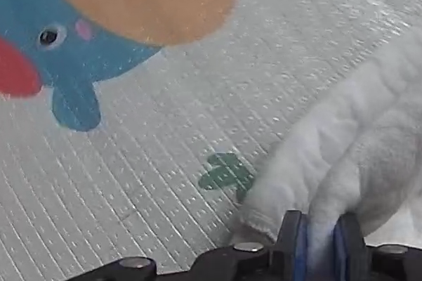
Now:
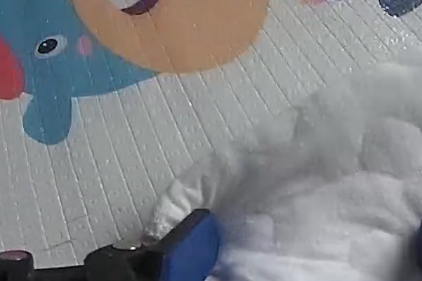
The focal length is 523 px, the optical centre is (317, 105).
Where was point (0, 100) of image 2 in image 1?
[23, 98]
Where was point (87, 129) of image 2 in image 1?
[116, 111]
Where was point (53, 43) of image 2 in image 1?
[53, 33]
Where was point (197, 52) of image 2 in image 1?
[189, 22]
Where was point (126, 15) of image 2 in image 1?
out of view
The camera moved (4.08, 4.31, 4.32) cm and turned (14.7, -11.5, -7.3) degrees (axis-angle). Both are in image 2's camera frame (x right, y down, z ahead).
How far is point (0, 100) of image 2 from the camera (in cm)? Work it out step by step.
Same point in image 1: (23, 98)
Lens distortion: too large to triangulate
Depth ≈ 19.5 cm
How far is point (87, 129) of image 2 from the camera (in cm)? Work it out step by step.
Same point in image 1: (116, 111)
Lens distortion: too large to triangulate
Depth ≈ 18.8 cm
